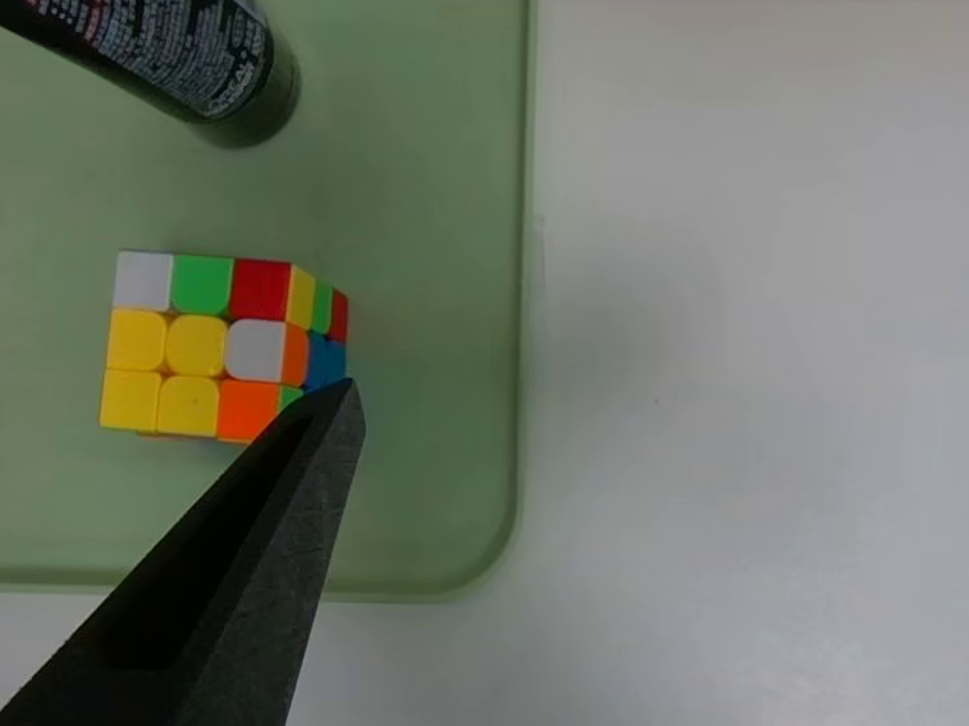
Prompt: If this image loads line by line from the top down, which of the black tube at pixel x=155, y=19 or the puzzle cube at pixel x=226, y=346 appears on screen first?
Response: The black tube.

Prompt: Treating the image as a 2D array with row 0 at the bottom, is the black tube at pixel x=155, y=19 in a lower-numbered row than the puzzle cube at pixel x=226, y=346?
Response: No.

